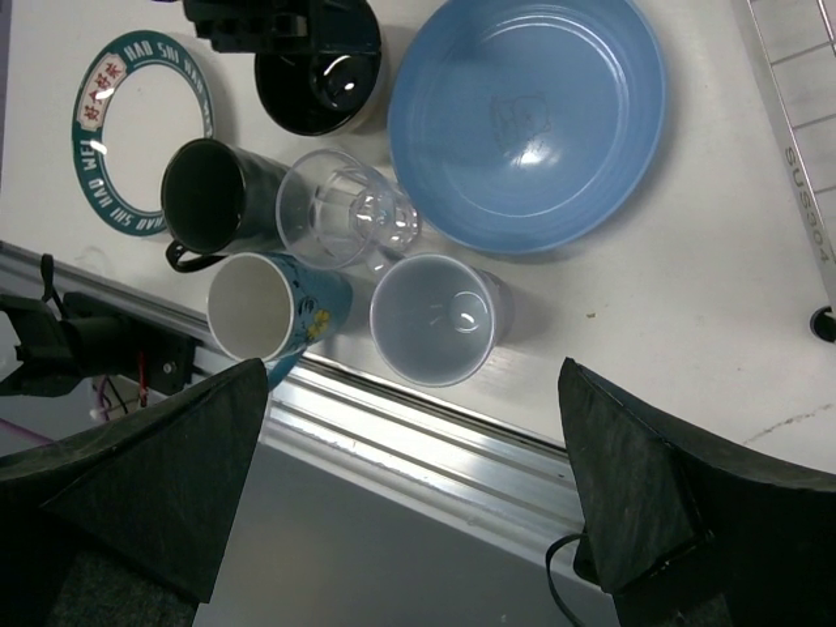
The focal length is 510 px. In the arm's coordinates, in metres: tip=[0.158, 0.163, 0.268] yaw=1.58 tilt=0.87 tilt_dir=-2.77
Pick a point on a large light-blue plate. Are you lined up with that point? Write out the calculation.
Large light-blue plate: pixel (523, 119)
Where the gripper would land if it went straight down: (562, 310)
Gap right in the image ≈ -0.031 m
Gap up in the image ≈ 0.143 m
Image right, in the arm's axes = (cos(yaw), sin(yaw)) = (cos(1.58), sin(1.58)) = (-0.009, 1.000)
Image up, in the arm's axes = (-sin(yaw), cos(yaw)) = (-1.000, -0.009)
Move = gap right × image right + gap up × image up = -0.031 × (-0.009, 1.000) + 0.143 × (-1.000, -0.009) = (-0.143, -0.032) m
Target = tip + move = (0.158, 0.163) + (-0.143, -0.032) = (0.015, 0.131) m
Length of the move = √((-0.143)² + (-0.032)²) = 0.147 m
Lined up (within 0.02 m)? 0.147 ≥ 0.02, so no
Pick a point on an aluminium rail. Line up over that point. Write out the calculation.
Aluminium rail: pixel (431, 444)
Where the gripper would land if it went straight down: (562, 310)
Gap right in the image ≈ -0.107 m
Gap up in the image ≈ -0.117 m
Image right, in the arm's axes = (cos(yaw), sin(yaw)) = (cos(1.58), sin(1.58)) = (-0.009, 1.000)
Image up, in the arm's axes = (-sin(yaw), cos(yaw)) = (-1.000, -0.009)
Move = gap right × image right + gap up × image up = -0.107 × (-0.009, 1.000) + (-0.117) × (-1.000, -0.009) = (0.118, -0.106) m
Target = tip + move = (0.158, 0.163) + (0.118, -0.106) = (0.276, 0.057) m
Length of the move = √(0.118² + (-0.106)²) = 0.159 m
Already lined up (within 0.02 m)? 0.159 ≥ 0.02, so no
